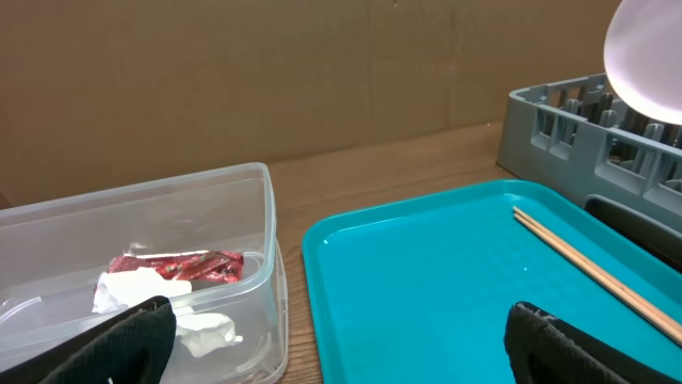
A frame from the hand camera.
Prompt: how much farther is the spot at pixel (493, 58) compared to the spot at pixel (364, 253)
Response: 22.8 cm

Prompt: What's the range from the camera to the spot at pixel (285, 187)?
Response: 52.2 cm

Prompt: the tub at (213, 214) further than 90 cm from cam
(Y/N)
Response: N

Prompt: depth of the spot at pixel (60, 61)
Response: 47.9 cm

